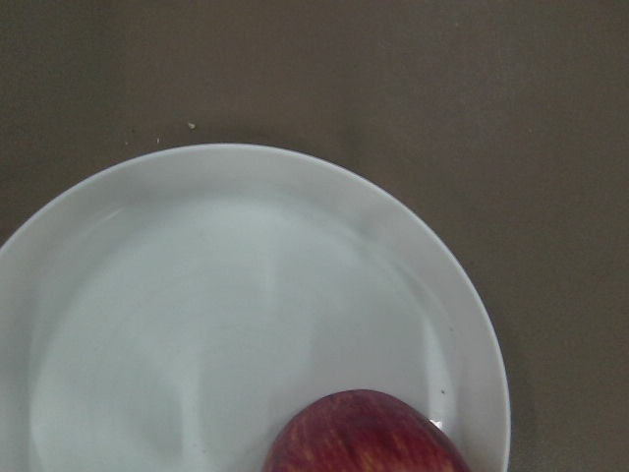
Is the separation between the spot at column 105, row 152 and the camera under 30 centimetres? yes
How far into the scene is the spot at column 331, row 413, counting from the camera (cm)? 13.4 centimetres
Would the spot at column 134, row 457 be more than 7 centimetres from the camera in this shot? yes
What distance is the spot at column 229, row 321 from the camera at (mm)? 160 millimetres
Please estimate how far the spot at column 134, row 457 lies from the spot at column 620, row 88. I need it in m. 0.225 metres
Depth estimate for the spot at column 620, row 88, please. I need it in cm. 17.6 centimetres
